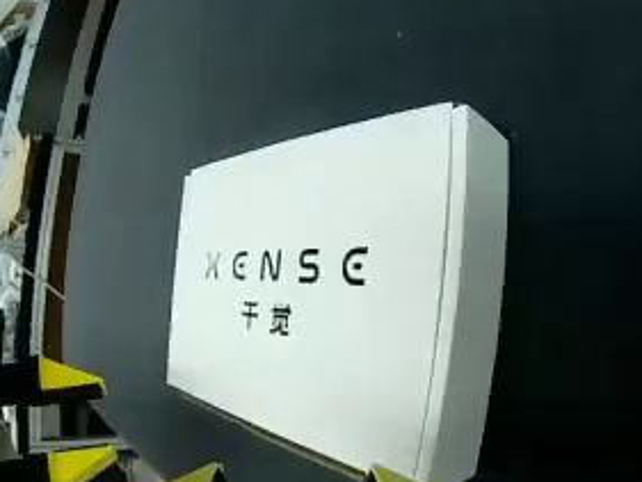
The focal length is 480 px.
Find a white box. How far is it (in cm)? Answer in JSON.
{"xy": [339, 254], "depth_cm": 19.9}
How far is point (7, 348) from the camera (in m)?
1.28
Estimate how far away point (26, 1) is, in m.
2.50
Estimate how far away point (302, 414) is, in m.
0.21
